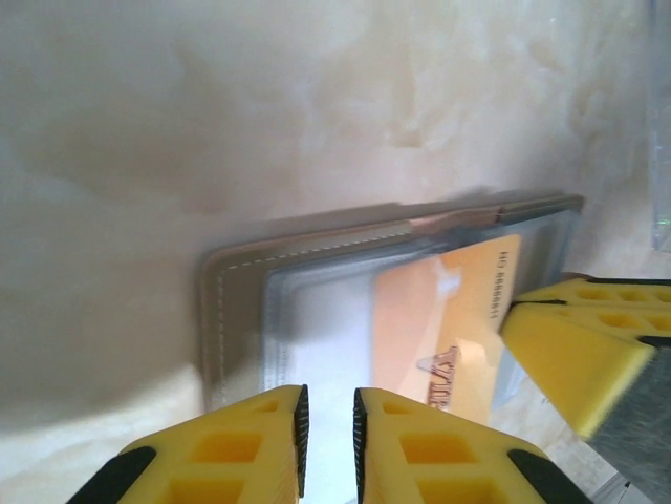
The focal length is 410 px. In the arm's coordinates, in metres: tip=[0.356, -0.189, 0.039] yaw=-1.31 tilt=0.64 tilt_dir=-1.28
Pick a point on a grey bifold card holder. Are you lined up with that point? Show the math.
Grey bifold card holder: at (268, 294)
Where the gripper would land if lowered straight down: (290, 364)
Gap right in the image ~ -0.004 m
Gap up in the image ~ 0.022 m
Image right, in the arm's axes = (cos(yaw), sin(yaw)) = (cos(-1.31), sin(-1.31)) = (0.258, -0.966)
Image up, in the arm's axes = (-sin(yaw), cos(yaw)) = (0.966, 0.258)
Move = gap right * image right + gap up * image up = -0.004 * (0.258, -0.966) + 0.022 * (0.966, 0.258) = (0.020, 0.010) m
New position = tip + move = (0.356, -0.189) + (0.020, 0.010) = (0.376, -0.179) m
Distance to move = sqrt(0.020**2 + 0.010**2) = 0.022 m
Lined up (within 0.02 m)? 0.022 >= 0.02, so no
